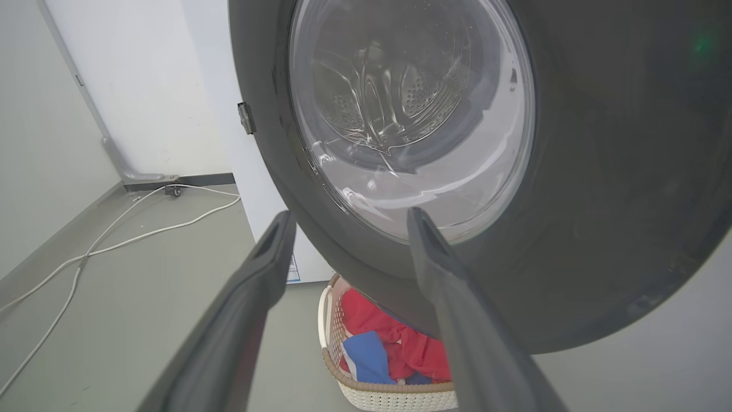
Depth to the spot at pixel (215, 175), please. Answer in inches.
45.3 in.
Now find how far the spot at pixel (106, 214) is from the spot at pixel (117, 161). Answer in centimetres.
About 20.8 cm apart.
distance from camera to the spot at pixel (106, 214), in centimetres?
Estimated at 101.9 cm.
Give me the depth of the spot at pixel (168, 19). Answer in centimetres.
I'd estimate 83.3 cm.
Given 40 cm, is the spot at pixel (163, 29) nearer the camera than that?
no
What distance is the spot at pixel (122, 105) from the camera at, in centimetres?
It's about 96.8 cm away.
